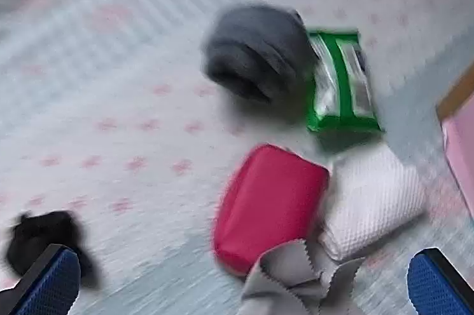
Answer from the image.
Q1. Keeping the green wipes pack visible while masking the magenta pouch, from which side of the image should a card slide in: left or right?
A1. left

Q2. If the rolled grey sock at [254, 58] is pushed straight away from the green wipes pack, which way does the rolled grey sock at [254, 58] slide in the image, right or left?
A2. left

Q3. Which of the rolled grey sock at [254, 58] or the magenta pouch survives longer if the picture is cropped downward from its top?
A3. the magenta pouch

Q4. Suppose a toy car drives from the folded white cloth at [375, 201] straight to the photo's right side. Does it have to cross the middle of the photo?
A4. no

